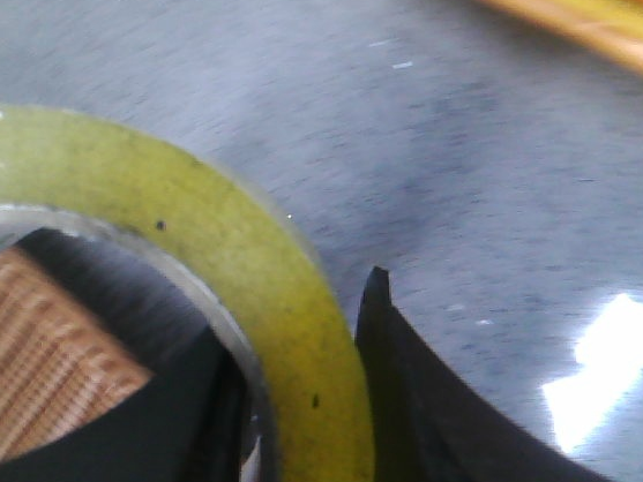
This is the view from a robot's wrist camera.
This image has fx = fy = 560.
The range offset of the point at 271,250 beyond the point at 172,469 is 3.0 centimeters.
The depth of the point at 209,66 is 32.6 centimeters.
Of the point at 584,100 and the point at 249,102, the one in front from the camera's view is the point at 584,100.
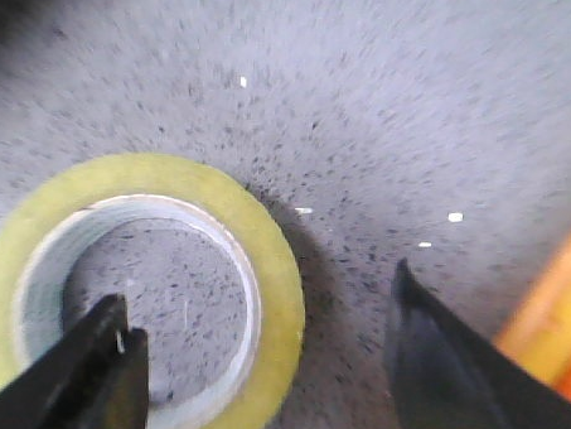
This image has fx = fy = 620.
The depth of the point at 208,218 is 21.4 centimeters.
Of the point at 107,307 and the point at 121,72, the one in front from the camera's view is the point at 107,307.
